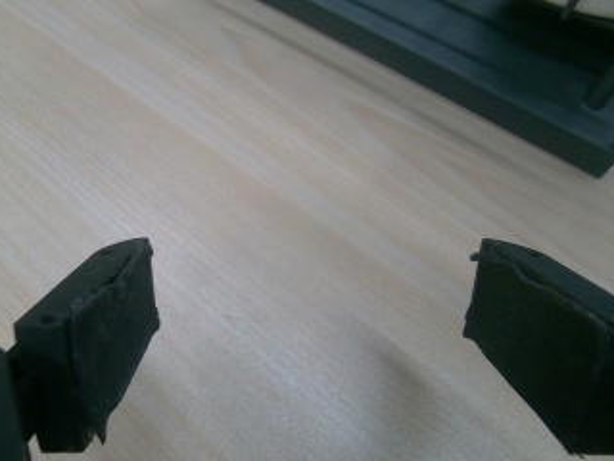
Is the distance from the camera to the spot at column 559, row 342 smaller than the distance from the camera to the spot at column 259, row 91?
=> Yes.
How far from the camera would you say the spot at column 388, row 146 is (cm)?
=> About 18.3 centimeters.
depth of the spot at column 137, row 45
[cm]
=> About 20.4 centimeters.
